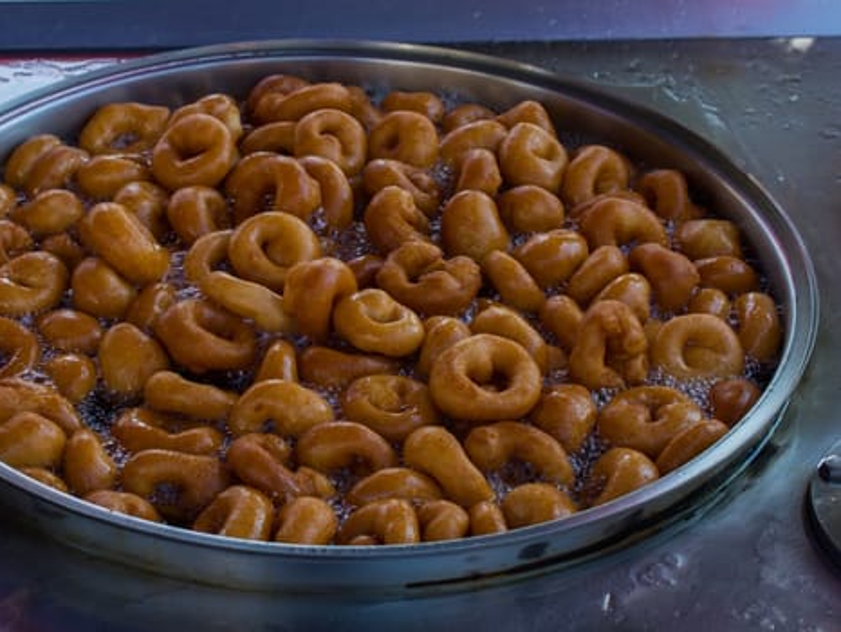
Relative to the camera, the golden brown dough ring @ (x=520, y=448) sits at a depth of 105.5 cm.
